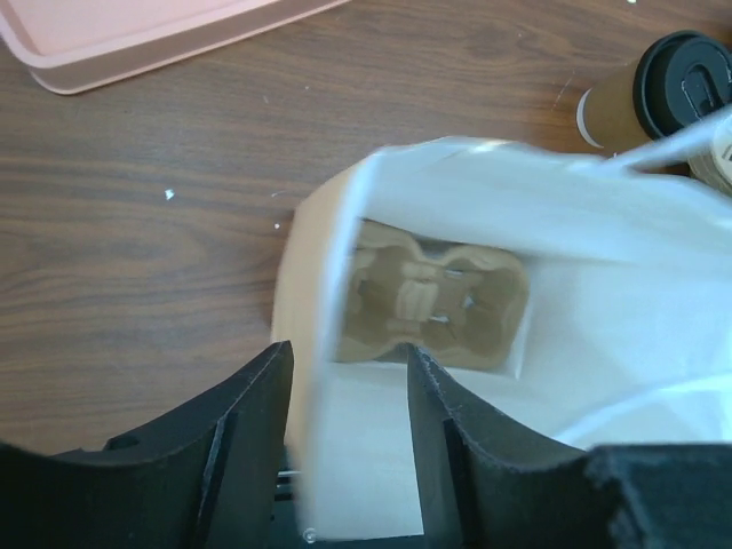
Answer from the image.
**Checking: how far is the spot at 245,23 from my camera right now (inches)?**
Around 13.3 in

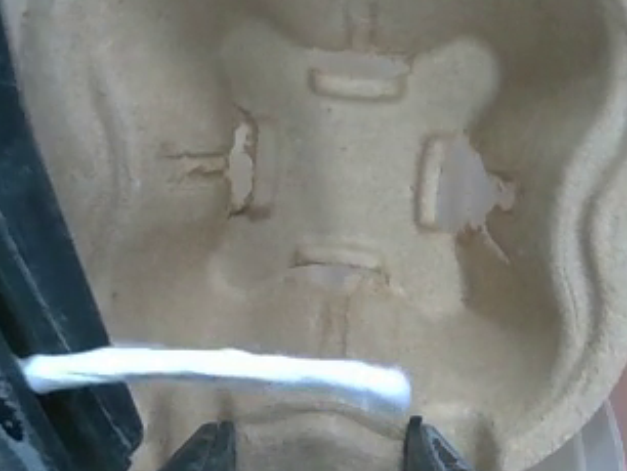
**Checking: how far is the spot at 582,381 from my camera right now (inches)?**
Around 5.3 in

